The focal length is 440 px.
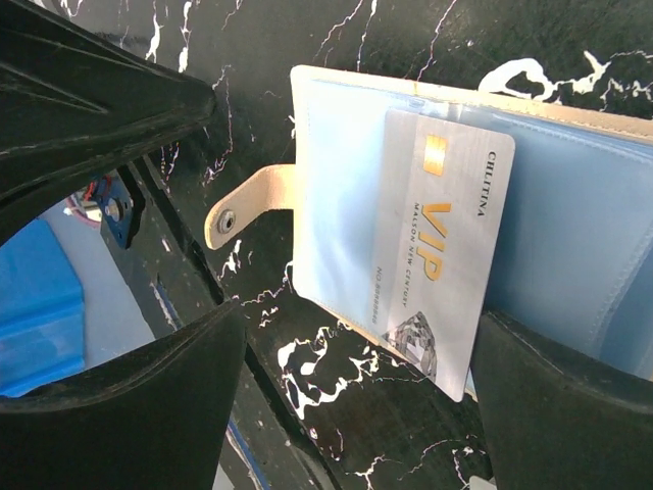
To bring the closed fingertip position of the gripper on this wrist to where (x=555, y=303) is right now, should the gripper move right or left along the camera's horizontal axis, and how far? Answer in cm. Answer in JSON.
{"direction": "right", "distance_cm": 5.5}

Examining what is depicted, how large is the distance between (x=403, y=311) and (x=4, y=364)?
594 mm

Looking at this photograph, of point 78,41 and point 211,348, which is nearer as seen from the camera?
point 211,348

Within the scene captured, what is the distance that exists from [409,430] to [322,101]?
0.14 m

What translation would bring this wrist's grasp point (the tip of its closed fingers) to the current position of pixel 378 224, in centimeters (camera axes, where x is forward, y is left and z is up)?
(1.3, -0.9, 2.8)

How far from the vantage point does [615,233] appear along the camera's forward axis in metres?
0.10

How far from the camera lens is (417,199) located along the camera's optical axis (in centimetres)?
14.2

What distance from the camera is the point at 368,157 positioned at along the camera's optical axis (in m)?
0.16

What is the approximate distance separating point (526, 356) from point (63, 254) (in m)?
0.61

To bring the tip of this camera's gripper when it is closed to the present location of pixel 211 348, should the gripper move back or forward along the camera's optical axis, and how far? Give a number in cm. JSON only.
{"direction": "back", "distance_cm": 3.5}

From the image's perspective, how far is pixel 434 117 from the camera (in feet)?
0.43

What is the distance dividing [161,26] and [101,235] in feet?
0.83

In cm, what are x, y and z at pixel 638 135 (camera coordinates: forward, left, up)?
(9.8, -7.3, 2.6)

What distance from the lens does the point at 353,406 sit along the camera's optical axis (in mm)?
217

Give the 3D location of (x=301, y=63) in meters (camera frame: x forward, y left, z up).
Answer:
(0.185, 0.010, 0.075)

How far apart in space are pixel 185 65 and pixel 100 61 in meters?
0.10

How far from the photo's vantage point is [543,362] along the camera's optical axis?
0.09 metres

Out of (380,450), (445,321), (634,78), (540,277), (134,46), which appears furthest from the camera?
(134,46)

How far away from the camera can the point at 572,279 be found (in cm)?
11.5

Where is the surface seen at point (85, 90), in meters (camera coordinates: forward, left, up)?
(0.151, 0.079, 0.051)

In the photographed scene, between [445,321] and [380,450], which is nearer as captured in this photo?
[445,321]

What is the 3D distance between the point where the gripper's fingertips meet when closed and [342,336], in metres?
0.07

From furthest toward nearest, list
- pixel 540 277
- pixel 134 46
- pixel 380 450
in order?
pixel 134 46 > pixel 380 450 > pixel 540 277

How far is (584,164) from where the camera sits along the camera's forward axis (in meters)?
0.10

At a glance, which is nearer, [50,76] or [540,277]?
[540,277]

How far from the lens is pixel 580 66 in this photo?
4.31 inches

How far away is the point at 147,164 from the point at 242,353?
234mm
